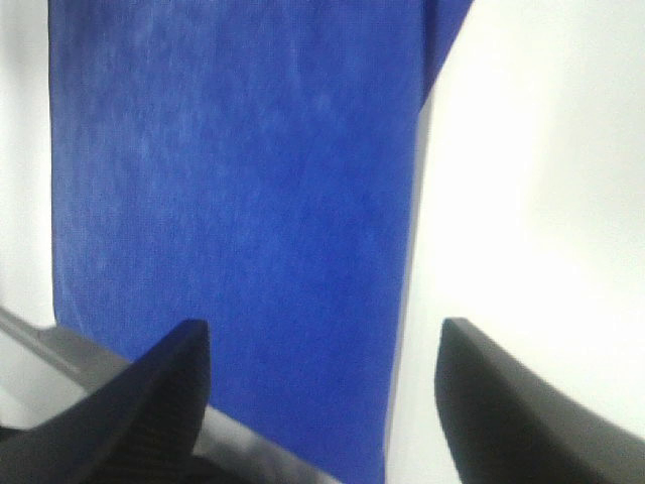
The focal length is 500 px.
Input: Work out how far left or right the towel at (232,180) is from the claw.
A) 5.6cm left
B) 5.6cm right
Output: A
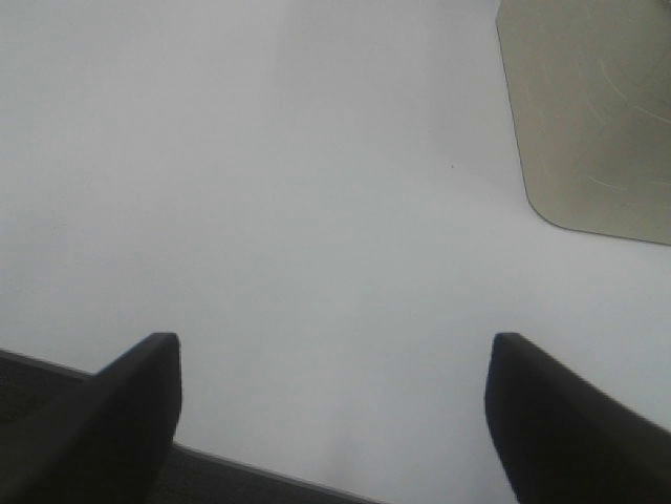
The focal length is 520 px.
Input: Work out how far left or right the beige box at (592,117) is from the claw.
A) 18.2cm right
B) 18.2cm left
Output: A
